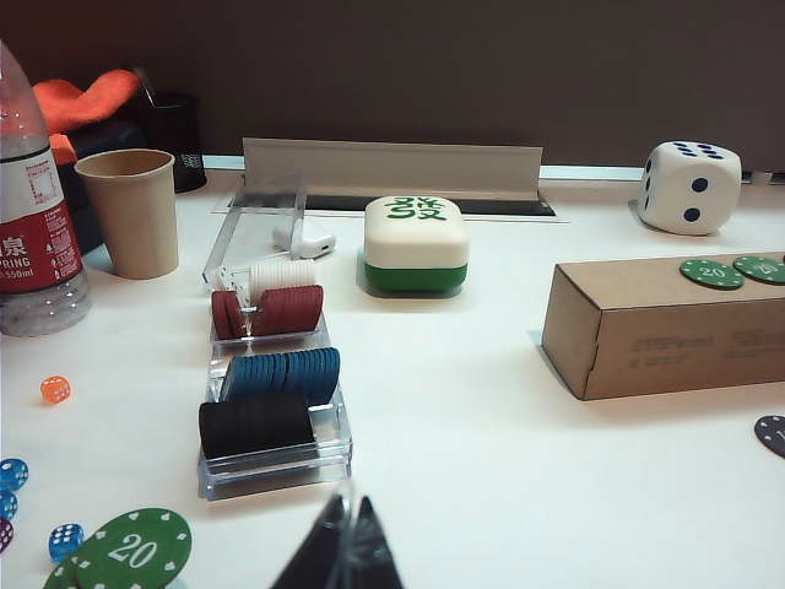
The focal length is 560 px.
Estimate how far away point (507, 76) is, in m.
0.676
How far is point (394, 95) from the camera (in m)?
0.686
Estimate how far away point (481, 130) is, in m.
0.710
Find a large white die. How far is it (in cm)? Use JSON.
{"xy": [689, 184], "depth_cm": 57.4}
